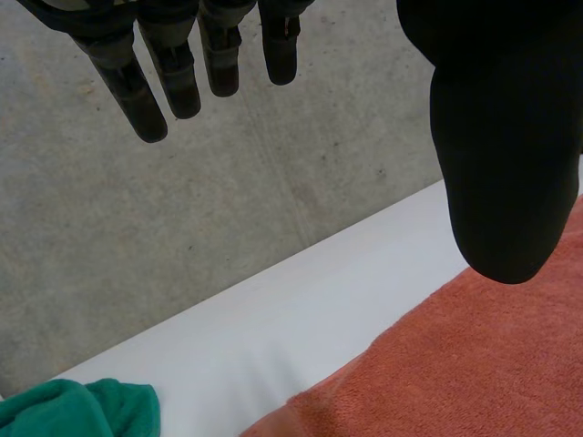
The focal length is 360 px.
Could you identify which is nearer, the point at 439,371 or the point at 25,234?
the point at 439,371

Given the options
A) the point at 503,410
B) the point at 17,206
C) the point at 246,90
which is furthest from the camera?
the point at 246,90

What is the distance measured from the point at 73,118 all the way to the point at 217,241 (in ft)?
1.02

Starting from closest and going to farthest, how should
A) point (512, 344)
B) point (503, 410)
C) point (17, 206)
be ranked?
1. point (503, 410)
2. point (512, 344)
3. point (17, 206)

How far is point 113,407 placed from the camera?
35.9cm

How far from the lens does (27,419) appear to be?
326 millimetres

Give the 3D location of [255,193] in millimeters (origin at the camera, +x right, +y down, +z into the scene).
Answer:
(-70, -54, 682)

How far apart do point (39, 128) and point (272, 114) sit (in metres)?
0.39

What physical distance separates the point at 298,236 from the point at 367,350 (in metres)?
0.43

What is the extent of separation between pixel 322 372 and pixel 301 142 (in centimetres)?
48.2

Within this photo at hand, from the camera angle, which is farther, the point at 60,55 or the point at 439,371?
the point at 60,55

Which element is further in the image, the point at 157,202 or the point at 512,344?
the point at 157,202

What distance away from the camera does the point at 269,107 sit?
677mm

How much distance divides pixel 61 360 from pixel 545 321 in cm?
68.2

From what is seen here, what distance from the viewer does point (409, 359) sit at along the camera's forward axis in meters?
0.26

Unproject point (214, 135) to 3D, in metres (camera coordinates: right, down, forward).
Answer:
(-0.141, -0.157, 0.648)

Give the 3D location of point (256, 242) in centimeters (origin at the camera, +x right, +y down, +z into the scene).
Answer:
(-6.9, 4.1, 68.9)

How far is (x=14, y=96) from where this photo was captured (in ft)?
1.79

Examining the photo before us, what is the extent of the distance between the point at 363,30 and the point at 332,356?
65.5 cm

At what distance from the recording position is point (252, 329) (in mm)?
462

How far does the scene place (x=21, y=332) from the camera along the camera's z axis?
57.3 cm

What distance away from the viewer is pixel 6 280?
0.56 metres

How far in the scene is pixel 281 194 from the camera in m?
0.70
